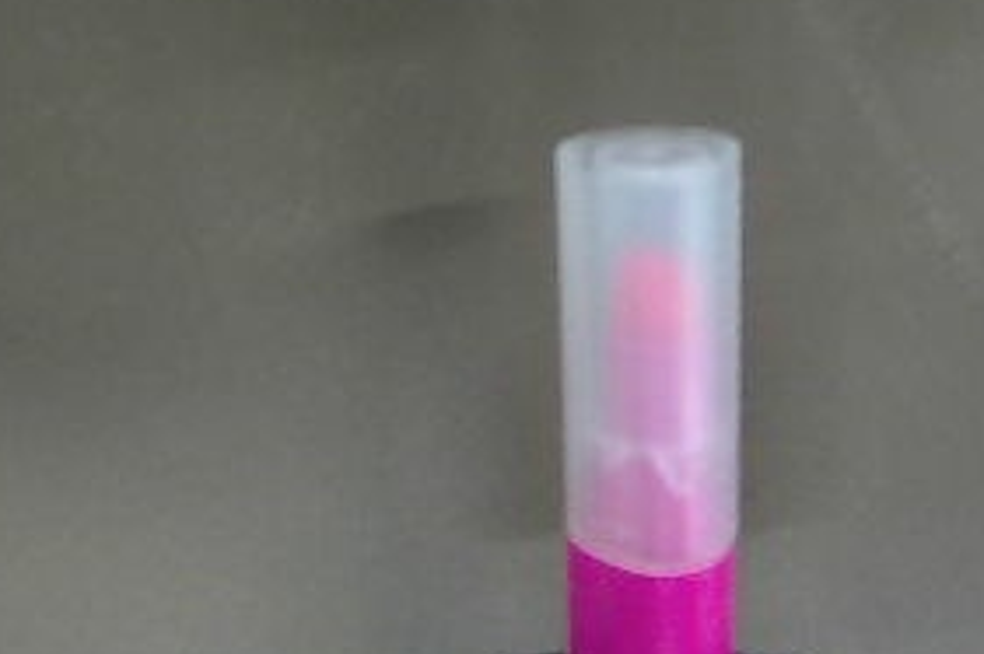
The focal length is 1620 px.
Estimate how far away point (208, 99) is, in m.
0.16
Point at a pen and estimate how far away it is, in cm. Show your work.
Location: (646, 197)
Edges: (569, 570), (733, 570)
Size in pixels = 733 - 569 = 164 px
Real size ≈ 1.4 cm
Distance = focal length × real size / size in pixels = 1620 × 1.4 / 164 = 13.8 cm
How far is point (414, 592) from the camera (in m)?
0.17
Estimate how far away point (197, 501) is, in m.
0.17
